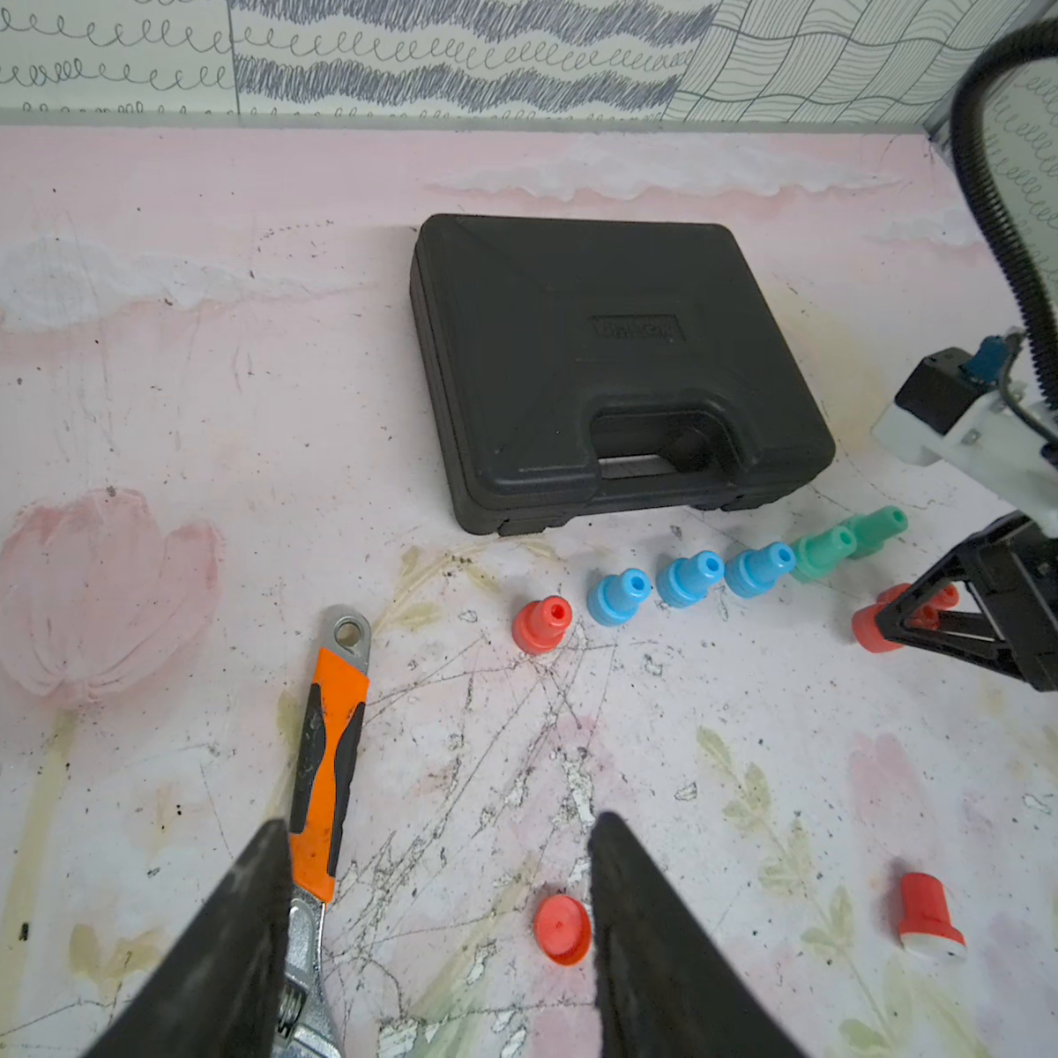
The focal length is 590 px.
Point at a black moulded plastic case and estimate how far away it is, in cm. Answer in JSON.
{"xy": [615, 380], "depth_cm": 33.9}
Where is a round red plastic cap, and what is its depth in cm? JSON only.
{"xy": [562, 920], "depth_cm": 28.0}
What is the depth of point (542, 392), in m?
0.326
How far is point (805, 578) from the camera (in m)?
0.385
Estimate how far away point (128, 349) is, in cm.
35.8
